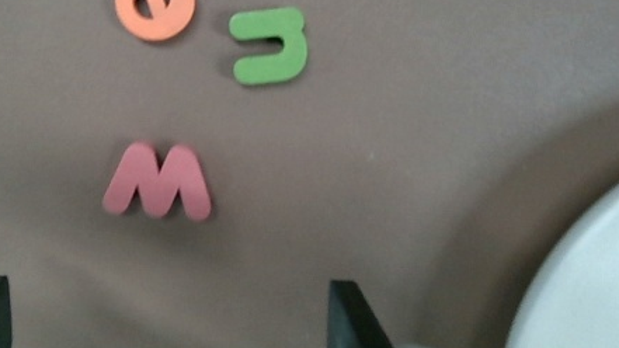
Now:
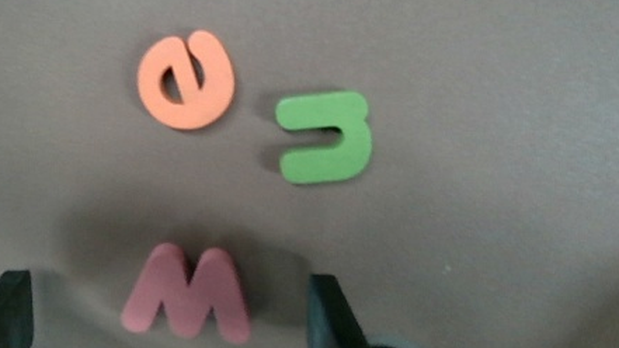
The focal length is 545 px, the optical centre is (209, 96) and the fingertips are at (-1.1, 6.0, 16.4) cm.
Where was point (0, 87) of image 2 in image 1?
out of view
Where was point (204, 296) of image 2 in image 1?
[172, 183]
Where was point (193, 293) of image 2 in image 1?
[162, 180]
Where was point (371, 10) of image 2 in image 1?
out of view
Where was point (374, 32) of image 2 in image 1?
out of view
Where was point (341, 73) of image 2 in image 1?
out of view
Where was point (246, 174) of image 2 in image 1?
[205, 78]
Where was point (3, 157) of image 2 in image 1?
[0, 72]
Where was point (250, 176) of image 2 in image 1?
[208, 79]
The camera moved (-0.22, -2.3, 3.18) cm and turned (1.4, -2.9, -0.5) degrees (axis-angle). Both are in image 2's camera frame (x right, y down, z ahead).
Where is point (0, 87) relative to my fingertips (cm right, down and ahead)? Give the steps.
In image 1: out of view, so can't triangulate
Depth: about 15.7 cm
Right of the camera = (x - centre x) * depth / focal length = (0 - 209) * 15.7 / 545 = -6.0 cm
Down from the camera = (y - centre y) * depth / focal length = (87 - 96) * 15.7 / 545 = -0.3 cm
Offset = (right, down, depth) - fingertips = (-6.0, -0.3, 15.7) - (-1.1, 6.0, 16.4) = (-4.9, -6.3, -0.7) cm
Between the fingers? no
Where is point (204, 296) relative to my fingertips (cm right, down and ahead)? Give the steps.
In image 1: (172, 183)
Lens distortion: small
Corrected for the turn = (172, 183) rotated by (-1.4, 2.9, 0.5) degrees = (199, 196)
Shift in y = 196 - 296 = -100 px
Pixels from centre = 196 - 96 = 100 px
Depth = (focal length * move down - pixels from centre * move ahead) / shift = (545 * (-2.3) - 100 * 3.18) / (-100) = (-1253.5 - 318) / (-100) = -1571.5 / (-100) = 15.7 cm
Right of the camera = (x - centre x) * depth / focal length = (204 - 209) * 15.7 / 545 = -0.1 cm
Down from the camera = (y - centre y) * depth / focal length = (296 - 96) * 15.7 / 545 = 5.8 cm
Offset = (right, down, depth) - fingertips = (-0.1, 5.8, 15.7) - (-1.1, 6.0, 16.4) = (1.0, -0.2, -0.7) cm
Between the fingers? yes
